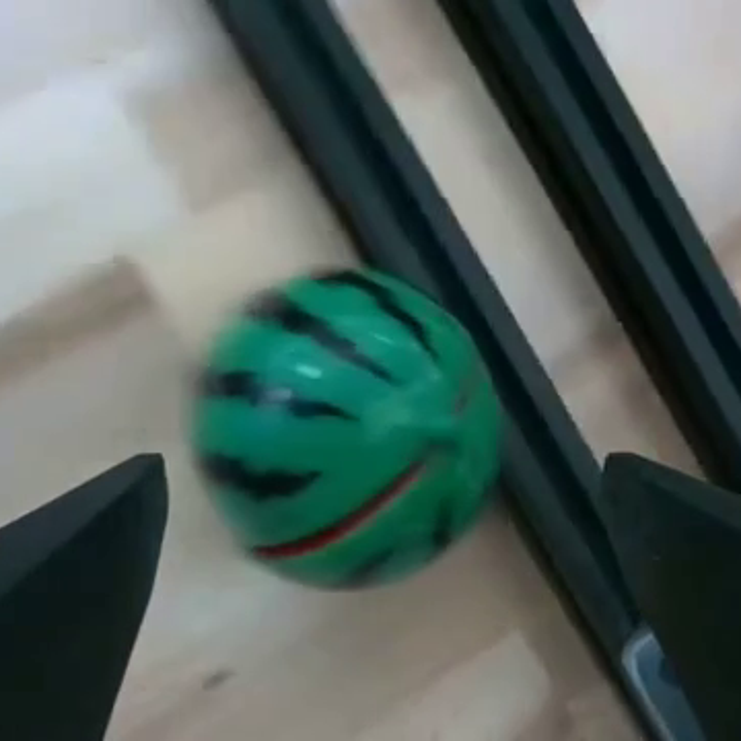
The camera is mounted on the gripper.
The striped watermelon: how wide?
Roughly 5.5 centimetres
